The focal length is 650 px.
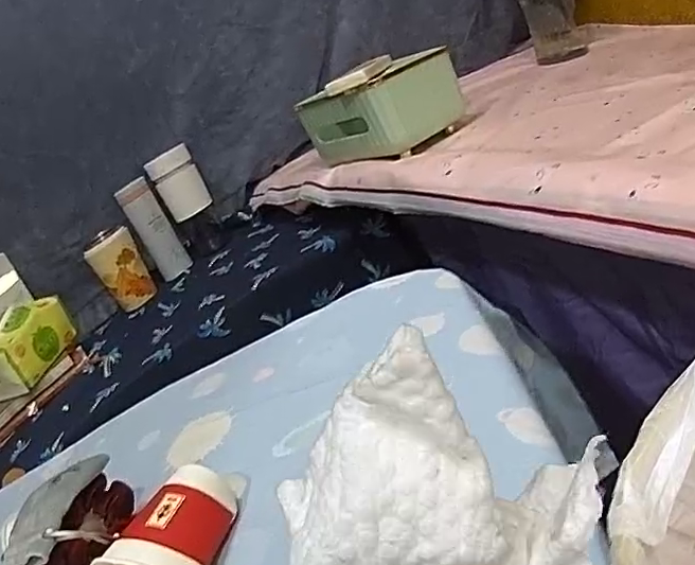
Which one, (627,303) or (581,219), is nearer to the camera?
(581,219)

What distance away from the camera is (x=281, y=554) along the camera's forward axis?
0.335m

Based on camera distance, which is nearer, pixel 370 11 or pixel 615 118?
pixel 615 118

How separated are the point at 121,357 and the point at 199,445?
1.511 feet

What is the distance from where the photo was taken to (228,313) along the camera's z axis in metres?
0.853

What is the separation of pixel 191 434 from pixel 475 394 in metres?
0.246

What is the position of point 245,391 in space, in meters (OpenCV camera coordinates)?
(-0.085, 0.087, 0.533)

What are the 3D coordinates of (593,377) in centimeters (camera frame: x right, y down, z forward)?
(32.7, 11.9, 82.6)

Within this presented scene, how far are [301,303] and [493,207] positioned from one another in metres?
0.390

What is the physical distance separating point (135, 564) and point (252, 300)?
56.0 cm

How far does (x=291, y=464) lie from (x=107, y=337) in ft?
2.377

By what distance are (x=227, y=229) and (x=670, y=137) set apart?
2.762 feet

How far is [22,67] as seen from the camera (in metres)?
0.983

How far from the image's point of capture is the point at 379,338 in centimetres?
51.0

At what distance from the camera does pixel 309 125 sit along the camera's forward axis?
0.913 metres

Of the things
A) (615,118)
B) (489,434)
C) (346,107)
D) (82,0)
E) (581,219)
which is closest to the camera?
(489,434)

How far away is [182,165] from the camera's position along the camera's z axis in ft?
3.708

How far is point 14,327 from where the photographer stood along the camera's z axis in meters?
0.899

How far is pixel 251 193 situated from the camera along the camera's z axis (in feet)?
3.990

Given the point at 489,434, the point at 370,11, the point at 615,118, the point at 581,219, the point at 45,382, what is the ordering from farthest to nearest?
the point at 370,11
the point at 45,382
the point at 615,118
the point at 581,219
the point at 489,434

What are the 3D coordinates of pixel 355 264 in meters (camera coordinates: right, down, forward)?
(0.011, -0.026, 0.932)

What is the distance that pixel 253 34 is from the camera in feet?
3.723

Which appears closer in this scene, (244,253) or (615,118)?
(615,118)
